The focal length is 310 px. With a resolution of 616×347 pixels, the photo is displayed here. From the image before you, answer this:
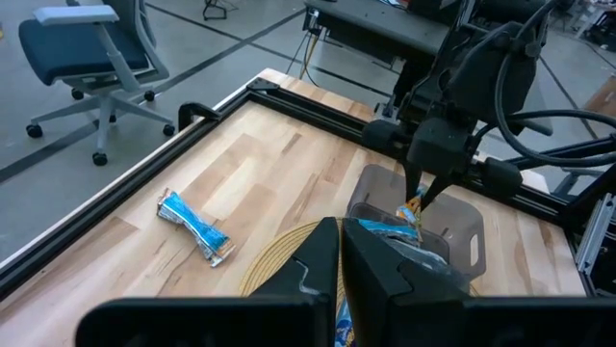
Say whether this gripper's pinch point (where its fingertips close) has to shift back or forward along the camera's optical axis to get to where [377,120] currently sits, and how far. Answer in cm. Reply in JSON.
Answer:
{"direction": "forward", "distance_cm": 29.6}

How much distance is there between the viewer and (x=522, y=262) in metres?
0.538

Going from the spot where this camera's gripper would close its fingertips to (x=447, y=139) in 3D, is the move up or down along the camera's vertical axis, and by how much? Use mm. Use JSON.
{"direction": "up", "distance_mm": 56}

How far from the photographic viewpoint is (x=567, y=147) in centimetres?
54.8

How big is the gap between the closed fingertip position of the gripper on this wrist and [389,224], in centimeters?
44.5

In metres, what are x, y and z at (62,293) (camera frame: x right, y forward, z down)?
(-0.279, 0.346, 0.131)

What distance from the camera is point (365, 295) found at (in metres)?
0.074

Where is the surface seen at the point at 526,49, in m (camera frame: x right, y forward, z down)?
(0.177, 0.254, -0.104)

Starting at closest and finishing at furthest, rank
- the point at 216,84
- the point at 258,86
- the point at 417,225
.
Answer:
1. the point at 417,225
2. the point at 258,86
3. the point at 216,84

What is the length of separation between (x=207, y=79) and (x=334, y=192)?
82.91 inches

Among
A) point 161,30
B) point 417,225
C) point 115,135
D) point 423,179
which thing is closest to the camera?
point 417,225

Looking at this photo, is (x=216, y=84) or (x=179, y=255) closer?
(x=179, y=255)

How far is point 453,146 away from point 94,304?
0.422 m

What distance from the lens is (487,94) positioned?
0.892 ft

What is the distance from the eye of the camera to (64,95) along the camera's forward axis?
73.23 inches

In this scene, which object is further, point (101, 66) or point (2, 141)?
point (2, 141)

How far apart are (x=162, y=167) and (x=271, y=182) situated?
0.181 meters

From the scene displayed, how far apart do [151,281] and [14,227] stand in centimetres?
130.9

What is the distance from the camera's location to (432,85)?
579mm

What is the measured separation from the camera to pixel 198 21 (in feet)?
10.153

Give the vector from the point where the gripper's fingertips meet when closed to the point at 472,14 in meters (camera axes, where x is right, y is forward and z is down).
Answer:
(0.157, 0.211, -0.186)

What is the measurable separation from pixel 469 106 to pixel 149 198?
1.432 ft

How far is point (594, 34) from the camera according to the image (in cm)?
498.1

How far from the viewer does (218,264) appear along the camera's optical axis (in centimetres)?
41.1

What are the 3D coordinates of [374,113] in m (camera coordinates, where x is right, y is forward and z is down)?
(0.162, 0.788, -0.159)

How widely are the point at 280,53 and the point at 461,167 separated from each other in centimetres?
291.3

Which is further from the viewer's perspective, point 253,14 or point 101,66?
point 253,14
